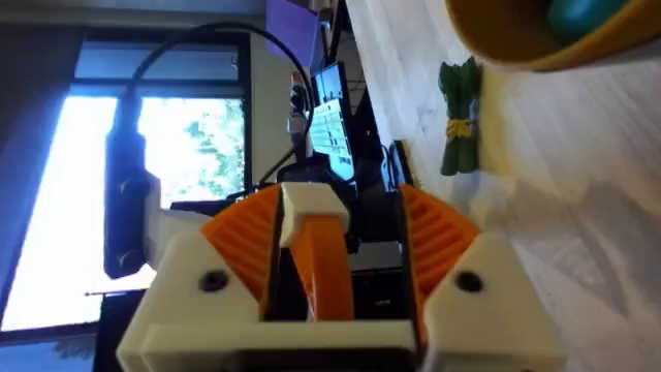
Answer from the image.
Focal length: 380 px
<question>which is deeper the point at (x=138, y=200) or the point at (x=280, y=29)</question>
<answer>The point at (x=280, y=29).</answer>
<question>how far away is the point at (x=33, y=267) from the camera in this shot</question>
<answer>2.30 m.</answer>
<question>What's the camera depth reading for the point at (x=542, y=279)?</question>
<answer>0.26 m.</answer>
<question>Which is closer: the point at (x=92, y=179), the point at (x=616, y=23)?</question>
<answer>The point at (x=616, y=23).</answer>
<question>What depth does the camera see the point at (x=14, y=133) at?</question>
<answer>2.57 m.</answer>
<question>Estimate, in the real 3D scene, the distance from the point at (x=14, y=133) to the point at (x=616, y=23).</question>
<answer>3.35 m.</answer>
